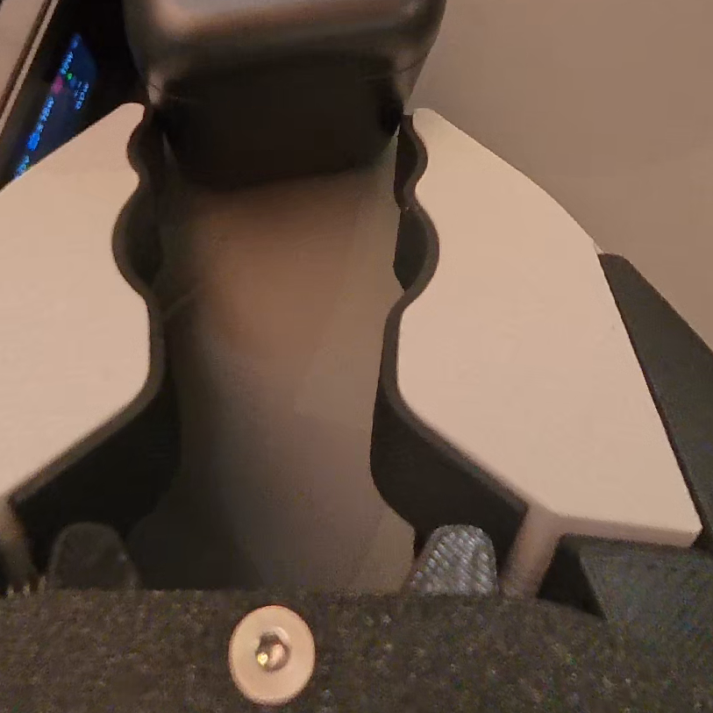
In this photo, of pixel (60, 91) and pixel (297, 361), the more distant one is pixel (297, 361).
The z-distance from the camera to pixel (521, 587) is 0.075 meters.
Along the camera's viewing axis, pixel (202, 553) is 0.141 meters out.
